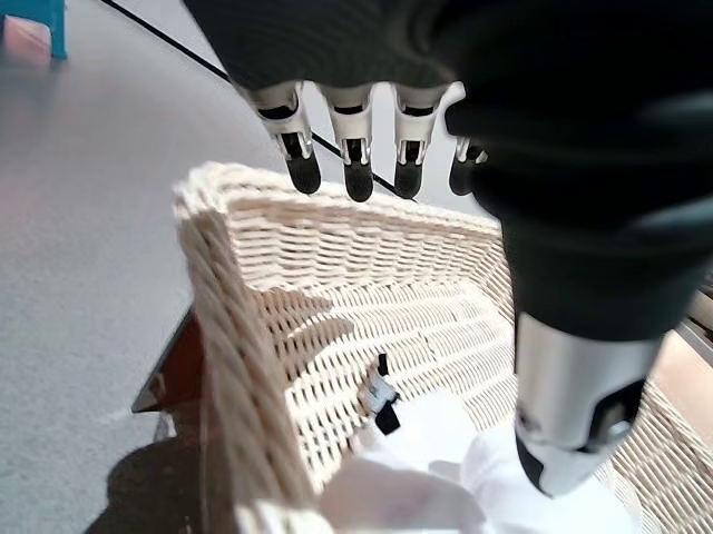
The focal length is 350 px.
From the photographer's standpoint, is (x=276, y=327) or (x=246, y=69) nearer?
(x=246, y=69)

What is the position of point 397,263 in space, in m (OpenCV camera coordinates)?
(0.027, -0.019, 0.282)

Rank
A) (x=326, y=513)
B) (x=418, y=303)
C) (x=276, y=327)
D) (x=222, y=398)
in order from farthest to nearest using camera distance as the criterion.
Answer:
(x=418, y=303), (x=276, y=327), (x=326, y=513), (x=222, y=398)

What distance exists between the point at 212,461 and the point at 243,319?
0.251 feet

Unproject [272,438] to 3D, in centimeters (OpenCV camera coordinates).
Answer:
(-2.5, 4.1, 9.5)

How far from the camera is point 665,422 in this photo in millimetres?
271

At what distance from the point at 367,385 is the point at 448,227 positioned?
154 mm

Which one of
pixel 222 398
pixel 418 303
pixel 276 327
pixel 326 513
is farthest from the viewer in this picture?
pixel 418 303

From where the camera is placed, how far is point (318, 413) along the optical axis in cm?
18.0

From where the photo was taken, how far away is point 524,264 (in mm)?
61

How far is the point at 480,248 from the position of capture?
1.104 feet

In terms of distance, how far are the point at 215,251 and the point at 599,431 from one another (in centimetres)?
13.5

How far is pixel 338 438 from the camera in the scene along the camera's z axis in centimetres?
17.4

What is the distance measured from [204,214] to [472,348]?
223 mm

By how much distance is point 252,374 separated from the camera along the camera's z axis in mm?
107

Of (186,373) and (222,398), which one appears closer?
(222,398)

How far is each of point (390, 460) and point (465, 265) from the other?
0.220m

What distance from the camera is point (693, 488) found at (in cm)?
24.7

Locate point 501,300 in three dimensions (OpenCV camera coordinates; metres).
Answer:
(0.140, 0.014, 0.355)

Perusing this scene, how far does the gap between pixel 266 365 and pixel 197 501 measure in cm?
8.0

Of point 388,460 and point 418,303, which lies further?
point 418,303

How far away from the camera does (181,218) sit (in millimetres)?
153

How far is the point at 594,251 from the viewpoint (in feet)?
0.169
